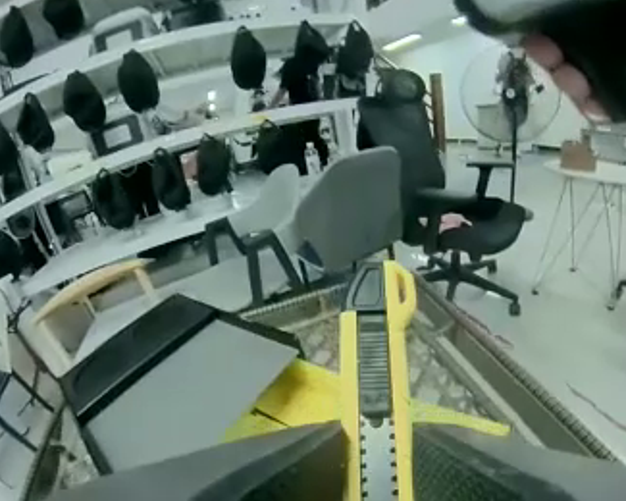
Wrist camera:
Prompt: At which pixel can you see a yellow utility knife, and how far away, in millimetres? It may not be in the frame, in which case answer "n/a".
Response: (374, 434), 93 mm

